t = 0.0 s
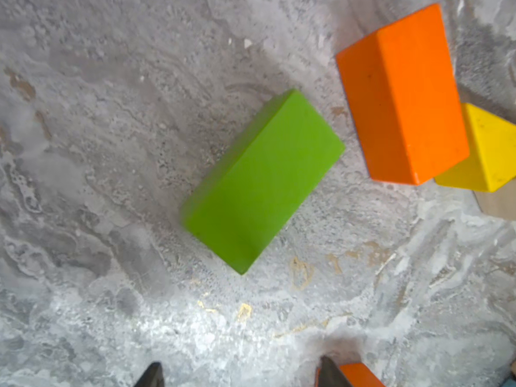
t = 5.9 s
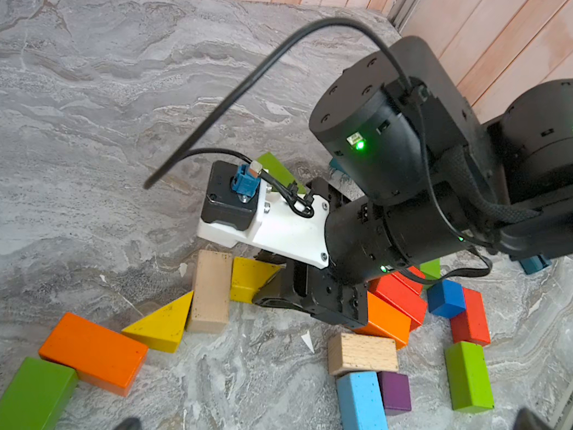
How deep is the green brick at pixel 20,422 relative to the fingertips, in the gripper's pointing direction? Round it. About 8 centimetres.
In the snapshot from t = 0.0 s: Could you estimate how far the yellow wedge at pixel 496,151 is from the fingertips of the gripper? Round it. About 13 centimetres.
